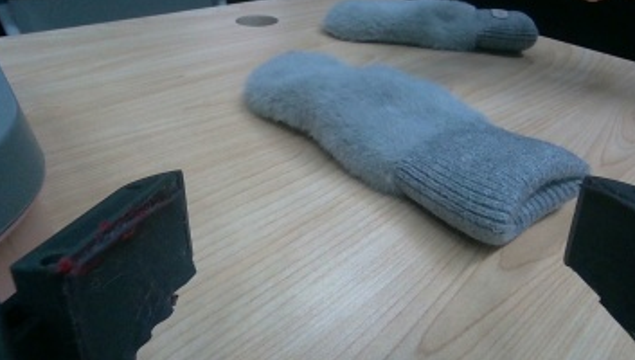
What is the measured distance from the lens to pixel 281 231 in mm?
187

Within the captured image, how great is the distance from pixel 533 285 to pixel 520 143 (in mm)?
70

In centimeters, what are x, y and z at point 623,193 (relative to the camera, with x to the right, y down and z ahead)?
(6.1, 0.3, 7.4)

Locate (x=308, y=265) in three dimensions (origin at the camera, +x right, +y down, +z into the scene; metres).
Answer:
(-0.004, 0.037, 0.170)

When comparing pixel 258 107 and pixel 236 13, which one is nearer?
pixel 258 107

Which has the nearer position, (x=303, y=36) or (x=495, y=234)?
(x=495, y=234)

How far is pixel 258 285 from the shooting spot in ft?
0.531

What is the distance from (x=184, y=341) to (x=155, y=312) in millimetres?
75

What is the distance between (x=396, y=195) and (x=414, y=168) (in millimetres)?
23

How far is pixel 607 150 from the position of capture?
24.9 cm

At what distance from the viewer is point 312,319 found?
0.489 feet

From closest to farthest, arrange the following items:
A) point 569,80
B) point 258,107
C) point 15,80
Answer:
point 258,107 → point 15,80 → point 569,80

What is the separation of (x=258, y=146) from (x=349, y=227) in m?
0.089

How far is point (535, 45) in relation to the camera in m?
0.422

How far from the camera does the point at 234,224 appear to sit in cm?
19.1

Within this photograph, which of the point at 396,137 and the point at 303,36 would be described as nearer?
the point at 396,137

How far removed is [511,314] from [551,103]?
0.225 metres

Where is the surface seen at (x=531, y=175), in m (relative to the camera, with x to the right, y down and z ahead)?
(0.096, -0.002, 0.169)

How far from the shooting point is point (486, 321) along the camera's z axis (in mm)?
147

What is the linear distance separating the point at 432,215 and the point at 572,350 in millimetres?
82

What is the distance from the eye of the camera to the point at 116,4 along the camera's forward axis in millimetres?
1433

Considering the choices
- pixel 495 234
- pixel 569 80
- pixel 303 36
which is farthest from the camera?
pixel 303 36

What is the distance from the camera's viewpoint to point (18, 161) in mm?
86
